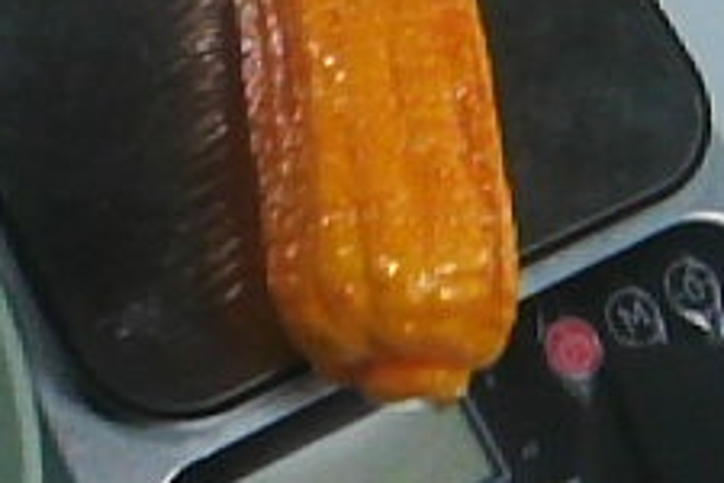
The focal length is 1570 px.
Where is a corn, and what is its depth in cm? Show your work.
Location: (368, 82)
Endpoints: (242, 42), (478, 15)
Span in the image = √((478 − 242)² + (42 − 15)²) = 238 px
Actual span ≈ 4.0 cm
Distance = focal length × actual span / span in the image = 1570 × 4.0 / 238 = 26.4 cm
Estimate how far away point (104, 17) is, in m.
0.285
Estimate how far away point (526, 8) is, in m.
0.307
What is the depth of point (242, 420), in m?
0.278
